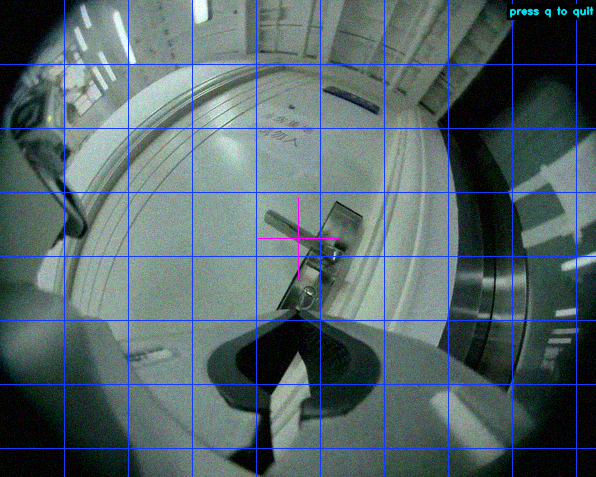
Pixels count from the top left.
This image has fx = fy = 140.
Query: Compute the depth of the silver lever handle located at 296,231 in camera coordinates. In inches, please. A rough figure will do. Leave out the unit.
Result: 8
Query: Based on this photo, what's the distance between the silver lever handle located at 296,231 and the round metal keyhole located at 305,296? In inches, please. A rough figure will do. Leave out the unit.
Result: 4
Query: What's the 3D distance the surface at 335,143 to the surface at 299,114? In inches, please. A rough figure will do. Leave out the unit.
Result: 7
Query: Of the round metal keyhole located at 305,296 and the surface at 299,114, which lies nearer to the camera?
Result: round metal keyhole located at 305,296
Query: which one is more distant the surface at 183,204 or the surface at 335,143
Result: surface at 335,143
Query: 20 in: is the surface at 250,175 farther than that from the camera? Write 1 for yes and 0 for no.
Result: 0
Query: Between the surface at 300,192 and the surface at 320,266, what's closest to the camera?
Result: surface at 320,266
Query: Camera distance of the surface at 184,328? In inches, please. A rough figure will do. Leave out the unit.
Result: 8
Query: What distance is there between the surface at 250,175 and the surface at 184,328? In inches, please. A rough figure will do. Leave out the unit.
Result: 14
